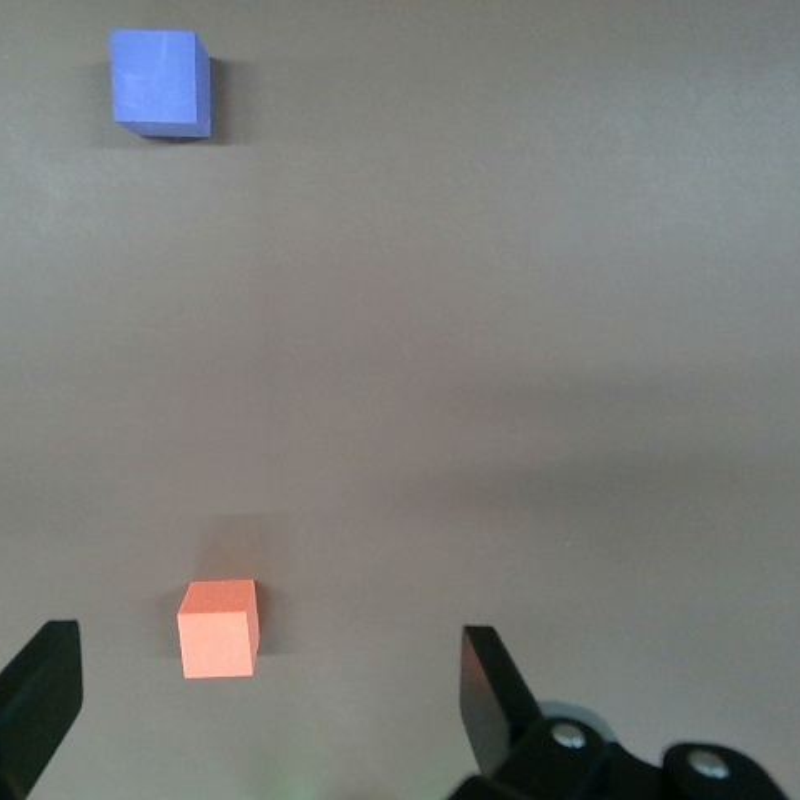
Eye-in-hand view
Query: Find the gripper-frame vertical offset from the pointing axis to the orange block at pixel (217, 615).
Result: 6.6 inches down
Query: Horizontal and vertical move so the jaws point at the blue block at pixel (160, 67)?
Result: 3.9 inches left; 10.3 inches up
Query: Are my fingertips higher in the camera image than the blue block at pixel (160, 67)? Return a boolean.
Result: false
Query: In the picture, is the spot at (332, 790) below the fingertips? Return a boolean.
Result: true
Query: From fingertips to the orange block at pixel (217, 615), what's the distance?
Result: 16.3 inches
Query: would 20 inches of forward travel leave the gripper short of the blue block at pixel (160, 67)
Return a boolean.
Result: false
